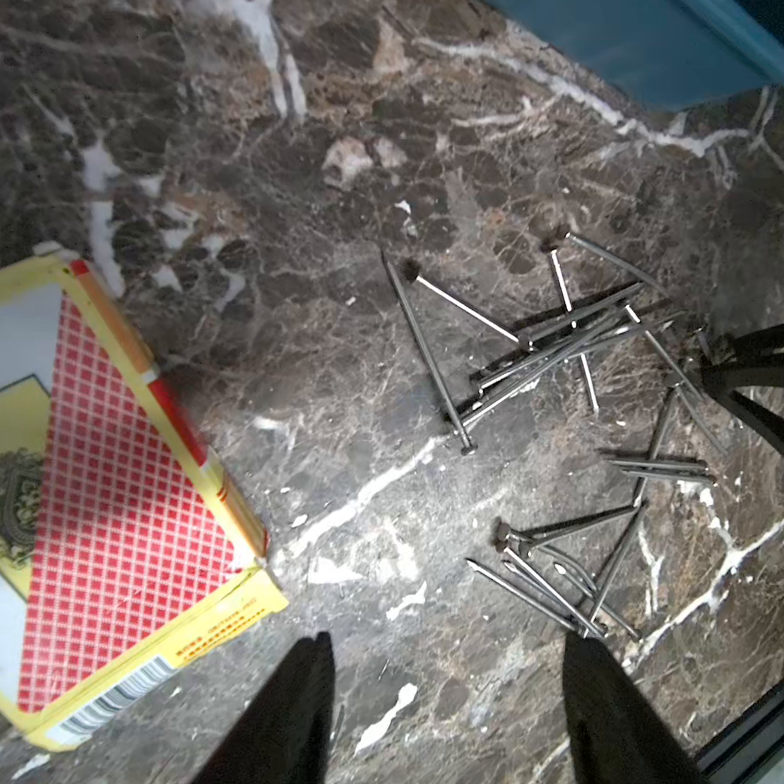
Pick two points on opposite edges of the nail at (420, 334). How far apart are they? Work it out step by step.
Actual span ≈ 7.1 cm
Edges: (391, 263), (470, 453)
Apparent span = sqrt((470 - 391)^2 + (453 - 263)^2) = 206 px
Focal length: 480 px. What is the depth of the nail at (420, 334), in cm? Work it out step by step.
Distance from the camera = focal length * actual span / apparent span = 480 * 7.1 / 206 = 16.5 cm
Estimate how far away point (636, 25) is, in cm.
14.6
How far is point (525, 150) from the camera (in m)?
0.181
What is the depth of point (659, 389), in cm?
23.4
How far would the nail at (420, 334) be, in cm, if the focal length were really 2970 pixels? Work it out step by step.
Distance from the camera = focal length * actual span / apparent span = 2970 * 7.1 / 206 = 102.4 cm
